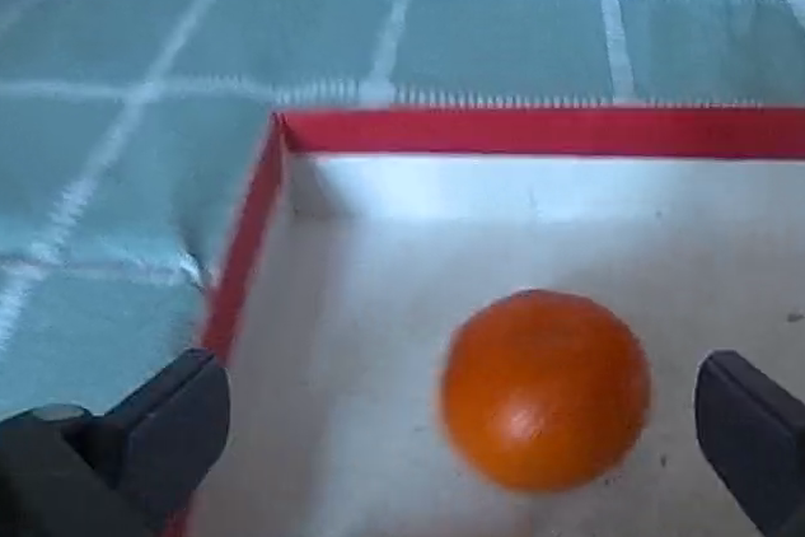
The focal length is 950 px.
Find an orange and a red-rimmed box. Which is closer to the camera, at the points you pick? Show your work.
Orange: at (544, 406), depth ≈ 17.0 cm
Red-rimmed box: at (694, 135), depth ≈ 26.4 cm
Comparison: 17.0 < 26.4
Closer: orange
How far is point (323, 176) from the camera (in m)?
0.26
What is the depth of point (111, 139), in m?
0.31
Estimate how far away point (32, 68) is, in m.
0.35
